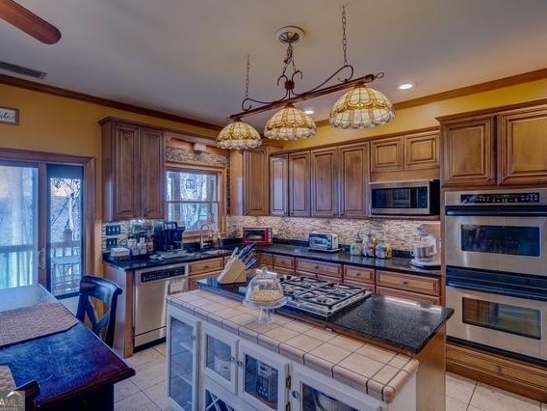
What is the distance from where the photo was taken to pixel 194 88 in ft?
11.2

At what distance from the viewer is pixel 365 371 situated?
131 cm

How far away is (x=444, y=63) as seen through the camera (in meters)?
2.83

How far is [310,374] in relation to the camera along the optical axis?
1.43m

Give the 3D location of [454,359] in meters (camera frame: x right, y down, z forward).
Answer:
(1.71, 1.46, 2.97)

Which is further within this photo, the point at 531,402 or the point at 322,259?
the point at 322,259

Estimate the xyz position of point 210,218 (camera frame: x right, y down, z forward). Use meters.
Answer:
(-1.00, 0.21, 4.97)

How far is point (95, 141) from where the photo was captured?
145 inches

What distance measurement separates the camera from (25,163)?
327 centimetres

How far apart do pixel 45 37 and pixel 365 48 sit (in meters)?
2.20

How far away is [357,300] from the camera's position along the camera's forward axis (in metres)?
2.05

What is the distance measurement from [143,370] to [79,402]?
2.06 meters

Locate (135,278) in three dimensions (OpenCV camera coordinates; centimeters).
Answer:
(-149, 79, 337)

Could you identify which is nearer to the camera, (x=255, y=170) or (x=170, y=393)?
(x=170, y=393)

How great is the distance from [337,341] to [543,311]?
6.95 feet

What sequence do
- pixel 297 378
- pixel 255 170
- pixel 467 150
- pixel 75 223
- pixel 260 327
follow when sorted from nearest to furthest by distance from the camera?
1. pixel 297 378
2. pixel 260 327
3. pixel 467 150
4. pixel 75 223
5. pixel 255 170

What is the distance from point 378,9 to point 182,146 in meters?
3.17

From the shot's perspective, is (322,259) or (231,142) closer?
(231,142)

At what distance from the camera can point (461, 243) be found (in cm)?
296

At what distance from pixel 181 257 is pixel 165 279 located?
389 mm

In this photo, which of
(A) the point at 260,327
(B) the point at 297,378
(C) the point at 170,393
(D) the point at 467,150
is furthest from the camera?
(D) the point at 467,150

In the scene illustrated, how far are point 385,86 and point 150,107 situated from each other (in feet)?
9.43

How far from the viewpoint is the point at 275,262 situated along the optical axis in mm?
4391
